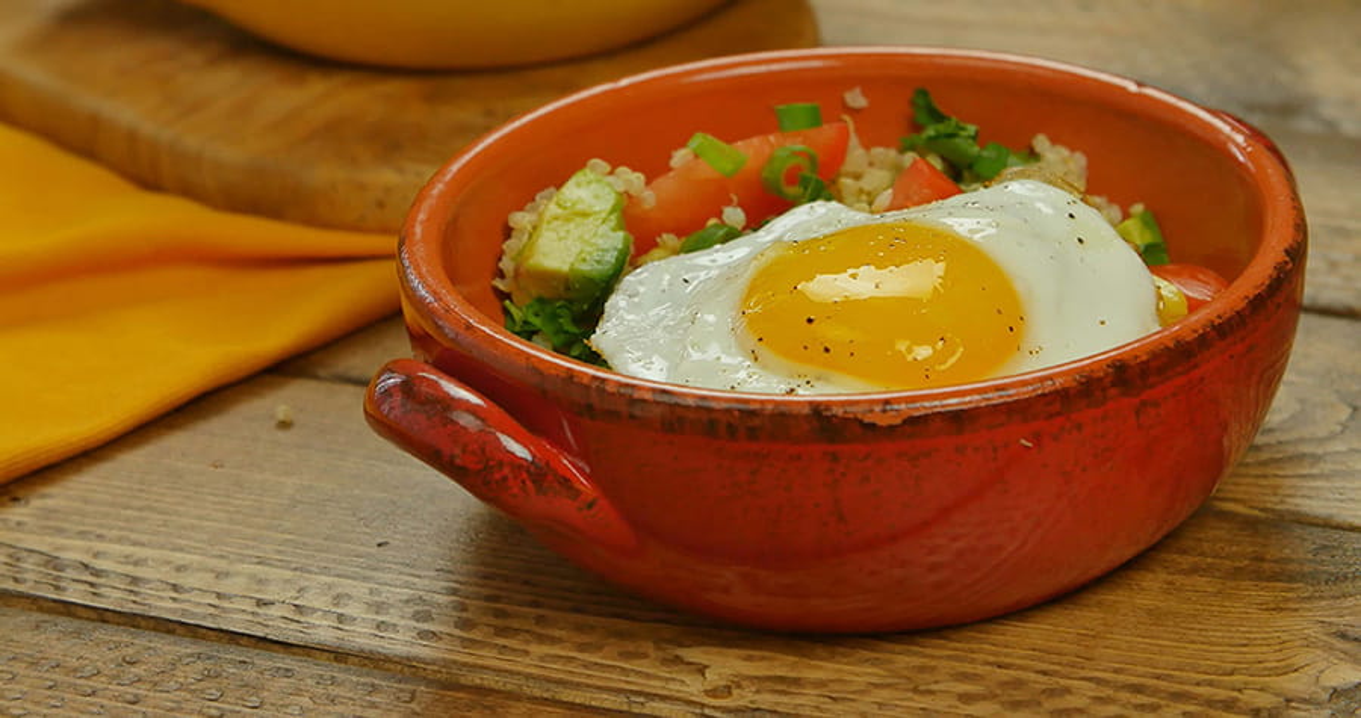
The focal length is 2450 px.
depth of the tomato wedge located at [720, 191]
about 49cm
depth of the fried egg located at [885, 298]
about 41cm
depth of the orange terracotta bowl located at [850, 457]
about 38cm
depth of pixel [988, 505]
about 39cm
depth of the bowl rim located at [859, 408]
about 38cm
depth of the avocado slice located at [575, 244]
about 47cm
